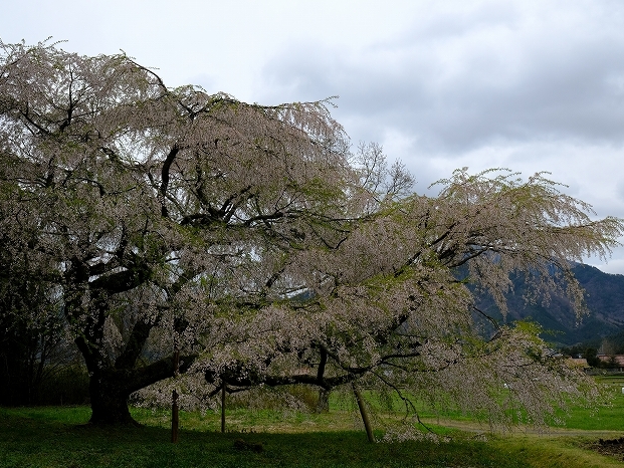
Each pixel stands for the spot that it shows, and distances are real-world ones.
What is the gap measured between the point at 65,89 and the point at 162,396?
6363 millimetres

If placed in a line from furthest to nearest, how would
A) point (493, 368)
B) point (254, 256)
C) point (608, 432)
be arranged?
point (608, 432) > point (254, 256) > point (493, 368)

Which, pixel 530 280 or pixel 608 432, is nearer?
pixel 530 280

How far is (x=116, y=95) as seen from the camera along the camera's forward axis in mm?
10835

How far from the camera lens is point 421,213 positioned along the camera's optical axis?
460 inches

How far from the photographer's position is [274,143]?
1040 centimetres

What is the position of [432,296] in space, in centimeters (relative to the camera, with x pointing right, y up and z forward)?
(204, -106, 950)

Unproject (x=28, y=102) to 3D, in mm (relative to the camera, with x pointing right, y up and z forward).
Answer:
(-5235, 2422, 10360)

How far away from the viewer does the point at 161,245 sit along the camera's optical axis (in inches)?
389

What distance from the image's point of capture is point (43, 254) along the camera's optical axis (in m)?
9.51

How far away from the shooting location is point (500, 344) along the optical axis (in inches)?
380

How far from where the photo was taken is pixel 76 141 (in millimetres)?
10418

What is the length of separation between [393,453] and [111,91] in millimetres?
8733

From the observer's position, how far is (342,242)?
10792mm

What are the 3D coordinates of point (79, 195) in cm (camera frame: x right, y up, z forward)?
(-399, 66, 965)

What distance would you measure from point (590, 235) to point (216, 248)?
24.1 ft

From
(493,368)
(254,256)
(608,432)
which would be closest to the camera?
(493,368)

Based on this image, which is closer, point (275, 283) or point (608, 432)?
point (275, 283)

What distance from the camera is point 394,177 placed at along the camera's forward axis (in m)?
25.7

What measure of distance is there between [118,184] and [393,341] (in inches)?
236

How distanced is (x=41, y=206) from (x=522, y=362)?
27.4 feet

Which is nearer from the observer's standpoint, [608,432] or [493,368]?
[493,368]

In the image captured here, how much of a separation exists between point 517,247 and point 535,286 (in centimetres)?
98
